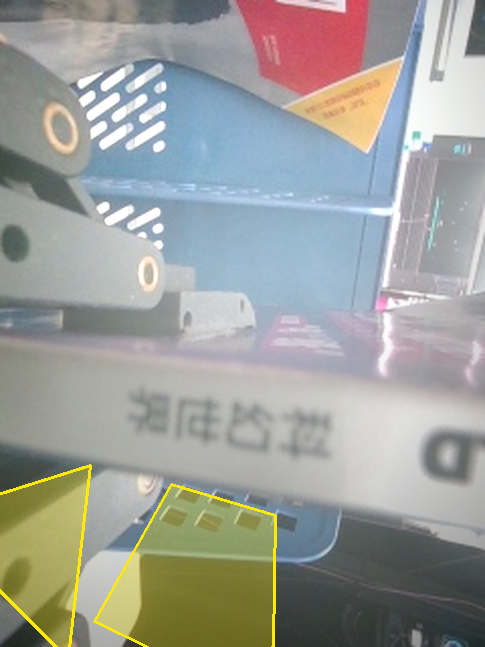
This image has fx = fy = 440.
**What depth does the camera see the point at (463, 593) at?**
~135.7cm

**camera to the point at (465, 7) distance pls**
~107.9cm

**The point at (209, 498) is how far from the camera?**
~24.7cm

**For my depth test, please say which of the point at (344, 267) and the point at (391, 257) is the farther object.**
The point at (391, 257)

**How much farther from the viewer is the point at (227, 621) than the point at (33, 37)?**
~131.5cm

